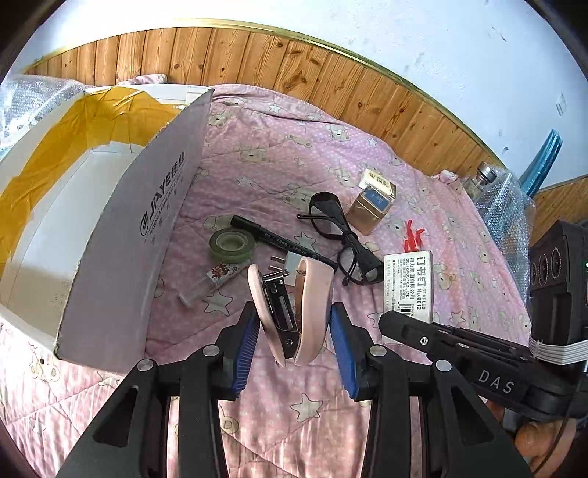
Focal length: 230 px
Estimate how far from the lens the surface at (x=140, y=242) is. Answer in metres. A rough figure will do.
0.14 metres

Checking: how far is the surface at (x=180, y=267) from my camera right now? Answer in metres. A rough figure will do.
0.21 metres

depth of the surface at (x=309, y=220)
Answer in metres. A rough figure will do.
0.31 metres

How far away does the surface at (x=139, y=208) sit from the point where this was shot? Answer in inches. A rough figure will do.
5 inches

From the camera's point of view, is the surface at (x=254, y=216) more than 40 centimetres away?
No

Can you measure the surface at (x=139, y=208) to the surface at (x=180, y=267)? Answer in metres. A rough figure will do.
0.09 metres

